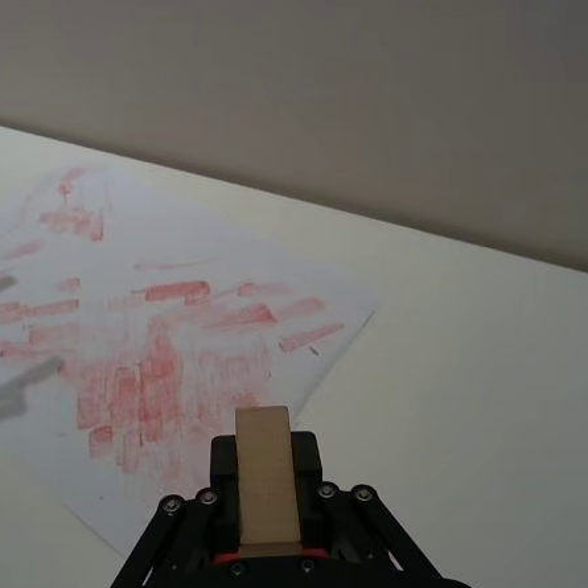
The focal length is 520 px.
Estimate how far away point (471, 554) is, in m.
0.230
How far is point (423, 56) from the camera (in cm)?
28.8
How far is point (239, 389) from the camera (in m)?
0.291
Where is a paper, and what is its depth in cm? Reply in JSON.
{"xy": [176, 321], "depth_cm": 32.4}
